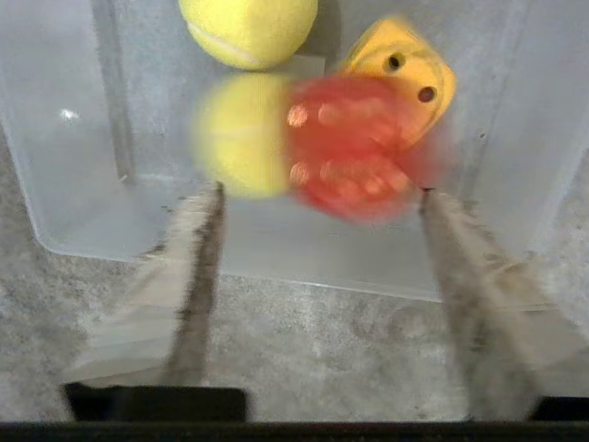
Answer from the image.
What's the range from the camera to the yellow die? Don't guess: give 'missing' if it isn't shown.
The photo places the yellow die at a depth of 17.8 centimeters.
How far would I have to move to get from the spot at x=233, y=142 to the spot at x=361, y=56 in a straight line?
A straight line from the spot at x=233, y=142 to the spot at x=361, y=56 would be 7.2 centimeters long.
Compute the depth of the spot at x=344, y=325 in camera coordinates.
Looking through the camera, the spot at x=344, y=325 is about 32.0 centimeters away.
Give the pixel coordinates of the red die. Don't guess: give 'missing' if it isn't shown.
x=354, y=156
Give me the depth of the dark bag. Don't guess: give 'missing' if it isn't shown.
missing
